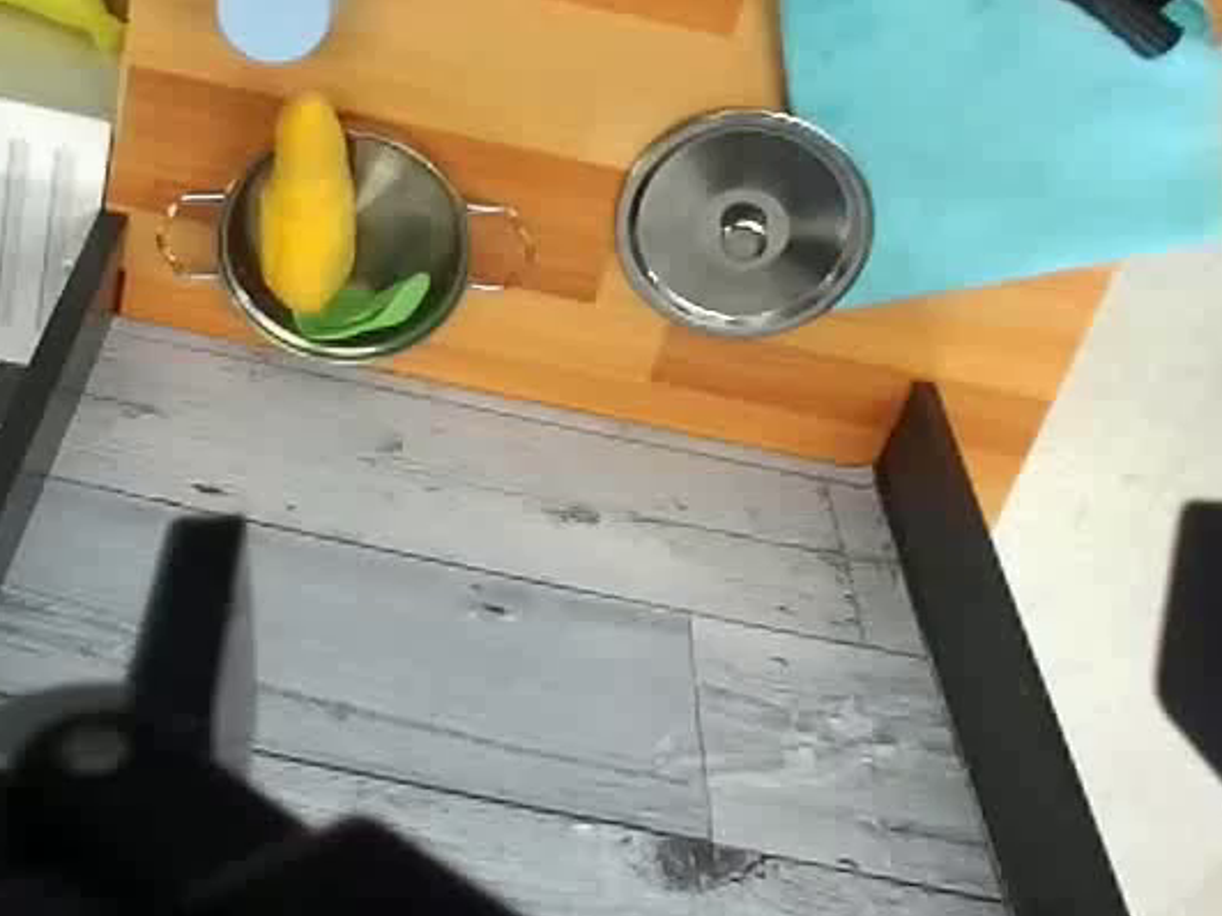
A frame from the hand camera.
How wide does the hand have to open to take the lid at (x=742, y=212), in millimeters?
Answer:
96 millimeters
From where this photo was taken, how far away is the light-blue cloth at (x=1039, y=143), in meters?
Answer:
0.625 meters
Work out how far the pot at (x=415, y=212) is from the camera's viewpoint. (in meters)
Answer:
0.657 meters
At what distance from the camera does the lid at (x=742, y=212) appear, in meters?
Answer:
0.652 meters
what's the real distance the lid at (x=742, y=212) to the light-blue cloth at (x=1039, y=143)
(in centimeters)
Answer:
11.1 centimeters
